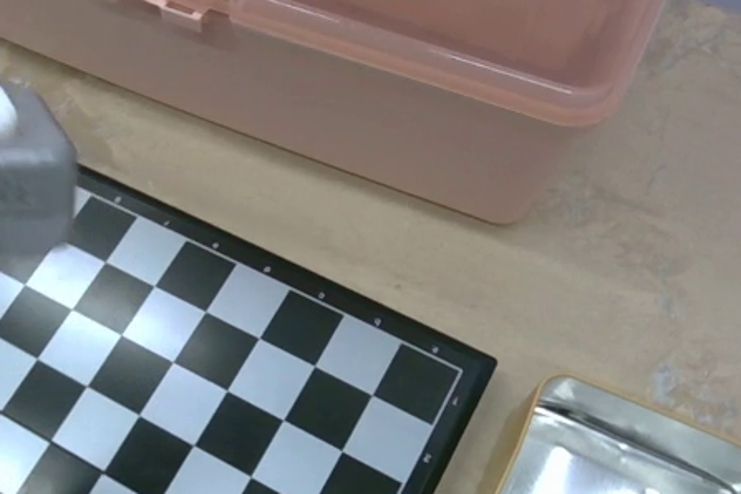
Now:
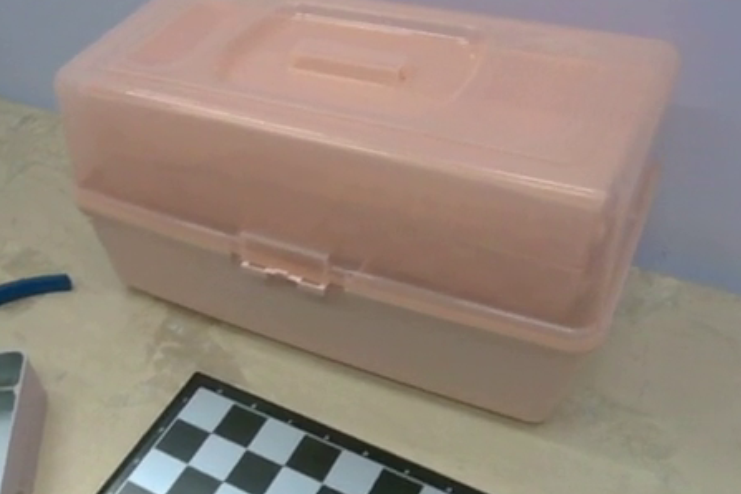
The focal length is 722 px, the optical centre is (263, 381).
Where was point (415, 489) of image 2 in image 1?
[332, 321]
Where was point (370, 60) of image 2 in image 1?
out of view
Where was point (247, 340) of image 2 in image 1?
[117, 100]
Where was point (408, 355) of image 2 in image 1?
[332, 125]
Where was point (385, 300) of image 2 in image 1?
[292, 38]
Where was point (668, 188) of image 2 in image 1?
out of view
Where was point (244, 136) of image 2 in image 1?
out of view
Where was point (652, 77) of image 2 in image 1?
out of view
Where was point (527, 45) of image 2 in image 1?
out of view
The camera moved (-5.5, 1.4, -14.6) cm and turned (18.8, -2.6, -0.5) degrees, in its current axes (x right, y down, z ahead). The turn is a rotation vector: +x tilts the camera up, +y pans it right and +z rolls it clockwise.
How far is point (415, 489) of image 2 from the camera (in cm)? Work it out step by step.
Same point in image 1: (332, 321)
Lens distortion: small
Without the rotation = (332, 321) rotated by (-18.8, 2.6, 0.5) degrees = (367, 563)
Disparity in y = 563 - 489 = 74 px
Pixels from centre = 563 - 381 = 182 px
Depth = (focal length · move down - pixels from centre · move ahead) / disparity = (722 · 1.4 - 182 · (-14.6)) / 74 = (1010.8 - (-2657.2)) / 74 = 3668 / 74 = 49.6 cm
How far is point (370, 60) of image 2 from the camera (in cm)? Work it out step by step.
Same point in image 1: out of view, so can't triangulate
Depth by eye ≈ 49.1 cm
